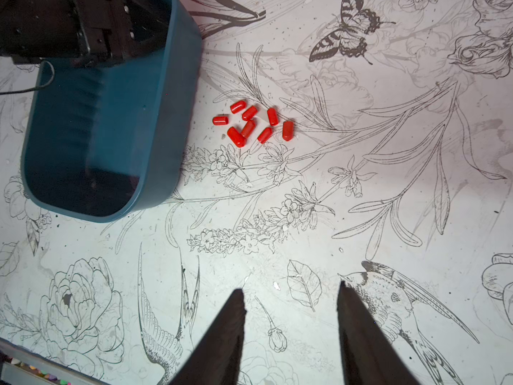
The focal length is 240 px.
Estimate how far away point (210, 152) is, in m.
0.286
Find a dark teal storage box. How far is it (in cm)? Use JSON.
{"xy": [109, 118], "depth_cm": 32.3}
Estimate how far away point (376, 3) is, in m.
0.257
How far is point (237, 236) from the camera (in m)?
0.268
